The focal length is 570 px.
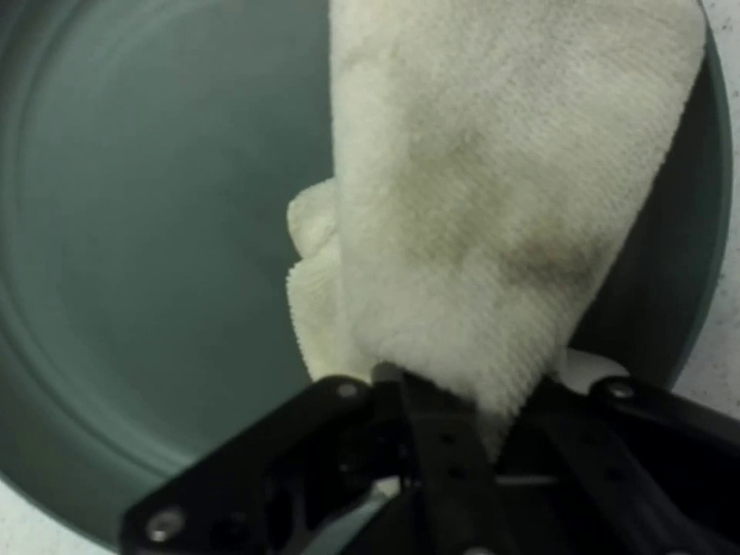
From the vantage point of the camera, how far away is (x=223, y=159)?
0.609 feet

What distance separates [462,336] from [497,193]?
32 millimetres

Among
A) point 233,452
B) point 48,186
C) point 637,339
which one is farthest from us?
point 48,186

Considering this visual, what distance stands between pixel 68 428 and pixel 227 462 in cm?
13.5

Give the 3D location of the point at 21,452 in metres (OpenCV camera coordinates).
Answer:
(-0.120, 0.060, 0.188)

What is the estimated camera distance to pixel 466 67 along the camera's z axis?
0.128 metres

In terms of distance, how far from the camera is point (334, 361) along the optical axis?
0.490 ft

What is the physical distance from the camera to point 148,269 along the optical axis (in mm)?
196

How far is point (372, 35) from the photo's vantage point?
13.4cm

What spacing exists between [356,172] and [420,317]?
0.037 metres

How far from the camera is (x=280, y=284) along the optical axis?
19.6 cm

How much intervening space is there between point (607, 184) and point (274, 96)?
107mm

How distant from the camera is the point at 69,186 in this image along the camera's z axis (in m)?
0.188

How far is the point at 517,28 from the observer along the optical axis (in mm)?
127

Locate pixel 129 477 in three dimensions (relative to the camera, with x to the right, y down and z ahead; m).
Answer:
(-0.087, 0.073, 0.201)

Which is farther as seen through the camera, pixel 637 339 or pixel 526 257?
pixel 637 339

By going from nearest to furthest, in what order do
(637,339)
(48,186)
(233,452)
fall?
(233,452) < (637,339) < (48,186)

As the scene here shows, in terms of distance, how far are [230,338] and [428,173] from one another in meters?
0.108

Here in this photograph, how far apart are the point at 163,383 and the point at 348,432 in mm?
117

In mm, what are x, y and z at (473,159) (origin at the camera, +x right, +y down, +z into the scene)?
(23, -26, 126)

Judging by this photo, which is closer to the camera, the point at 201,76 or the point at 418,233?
the point at 418,233

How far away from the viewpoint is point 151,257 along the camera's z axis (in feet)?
0.639

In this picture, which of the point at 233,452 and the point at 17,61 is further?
the point at 17,61
